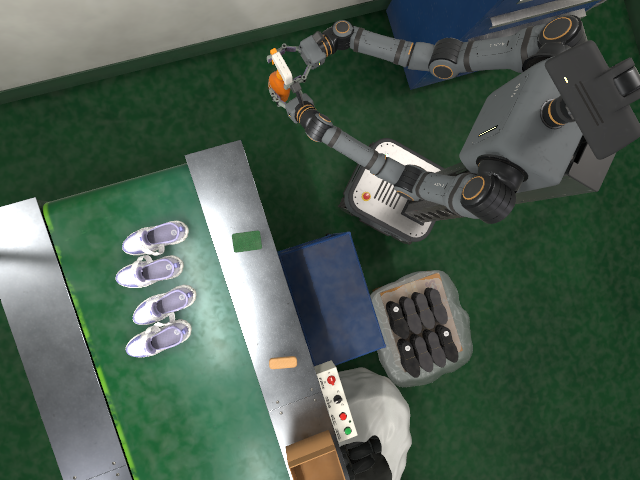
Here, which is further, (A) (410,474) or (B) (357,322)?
(A) (410,474)

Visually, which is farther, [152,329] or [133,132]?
[133,132]

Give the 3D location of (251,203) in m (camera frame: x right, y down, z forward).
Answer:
(-0.235, -0.125, 1.461)

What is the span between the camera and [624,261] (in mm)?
2576

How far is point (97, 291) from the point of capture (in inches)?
54.83

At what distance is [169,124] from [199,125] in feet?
0.494

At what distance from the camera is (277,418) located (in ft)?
4.816

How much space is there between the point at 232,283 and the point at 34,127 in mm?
1476

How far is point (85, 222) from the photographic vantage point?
4.557ft

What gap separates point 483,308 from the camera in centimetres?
244.2

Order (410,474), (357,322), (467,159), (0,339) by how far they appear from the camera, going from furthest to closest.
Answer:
(410,474)
(0,339)
(357,322)
(467,159)

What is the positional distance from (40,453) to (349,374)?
1578 millimetres

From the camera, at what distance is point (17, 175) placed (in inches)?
82.45

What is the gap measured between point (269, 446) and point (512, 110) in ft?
4.211

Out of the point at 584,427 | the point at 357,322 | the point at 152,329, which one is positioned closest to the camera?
the point at 152,329

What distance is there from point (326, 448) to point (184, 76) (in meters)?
1.886

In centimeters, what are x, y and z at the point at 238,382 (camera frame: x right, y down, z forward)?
(-27.9, 48.8, 145.6)

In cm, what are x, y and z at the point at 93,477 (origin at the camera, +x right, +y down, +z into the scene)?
(-73.6, 77.2, 138.1)

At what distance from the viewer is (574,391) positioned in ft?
8.272

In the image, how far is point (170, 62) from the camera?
2203 millimetres

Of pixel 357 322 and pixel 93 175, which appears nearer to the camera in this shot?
pixel 357 322

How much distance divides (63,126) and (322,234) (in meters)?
1.416

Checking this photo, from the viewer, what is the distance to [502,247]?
246.2 cm
